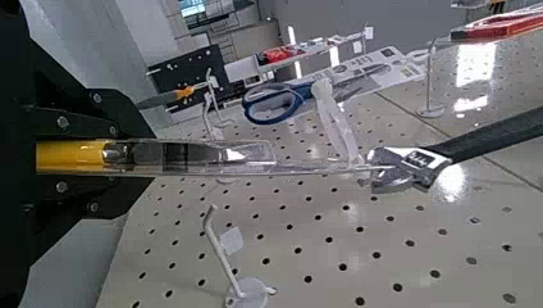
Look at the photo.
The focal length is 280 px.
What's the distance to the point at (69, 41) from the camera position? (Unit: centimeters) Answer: ~227.4 centimetres.
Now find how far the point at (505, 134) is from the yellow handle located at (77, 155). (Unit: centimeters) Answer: ~22.2 centimetres.
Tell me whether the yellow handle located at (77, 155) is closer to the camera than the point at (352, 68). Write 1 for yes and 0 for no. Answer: 1
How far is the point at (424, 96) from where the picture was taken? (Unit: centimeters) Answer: ~41.4 centimetres.
